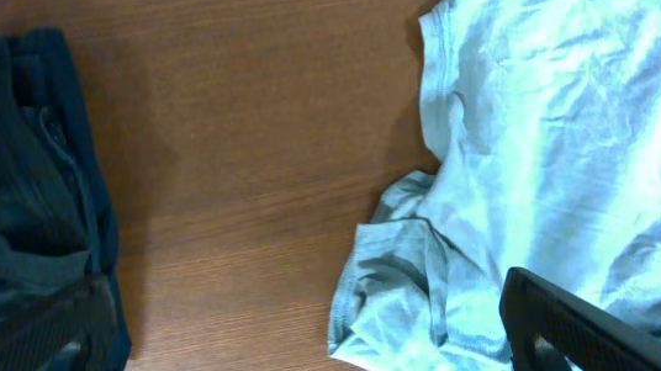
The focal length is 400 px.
(1) Should the end effector go left or right so it's aligned with the navy garment at (17, 229)?
Solution: left
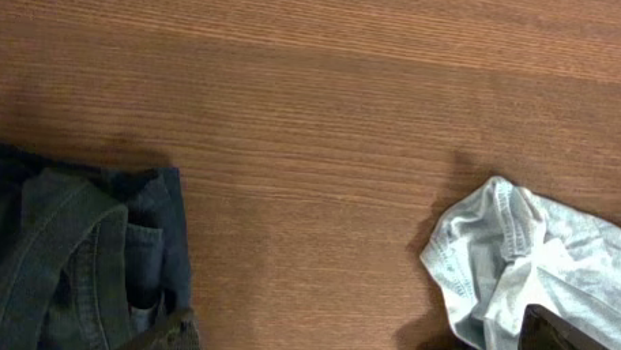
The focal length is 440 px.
(2) Should the end effector go left or right so it's aligned with the navy garment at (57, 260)?
Solution: left
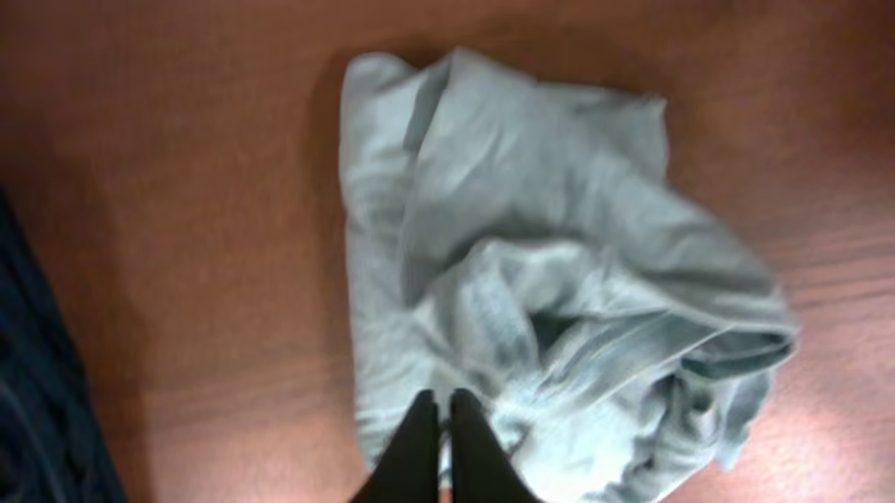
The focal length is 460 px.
(3) Should the end effector go left or right so it's aligned with the navy garment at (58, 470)?
Solution: left
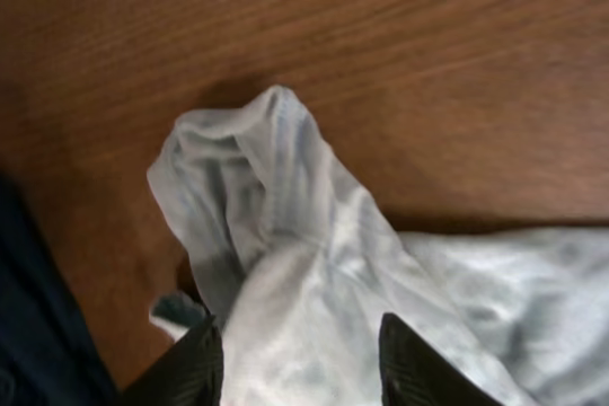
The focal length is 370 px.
(4) Should the end effector go left or right so it's aligned with the navy garment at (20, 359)?
Solution: left
